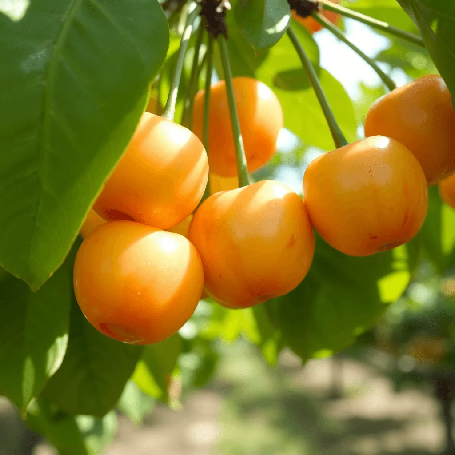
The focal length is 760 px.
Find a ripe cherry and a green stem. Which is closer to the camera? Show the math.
Ripe cherry: at (137, 281), depth ≈ 12.0 cm
Green stem: at (206, 108), depth ≈ 14.9 cm
Comparison: 12.0 < 14.9
Closer: ripe cherry
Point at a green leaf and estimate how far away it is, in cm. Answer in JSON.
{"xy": [340, 298], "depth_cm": 17.0}
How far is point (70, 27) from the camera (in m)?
0.11
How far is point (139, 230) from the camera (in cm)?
12.1
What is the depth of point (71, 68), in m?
0.11
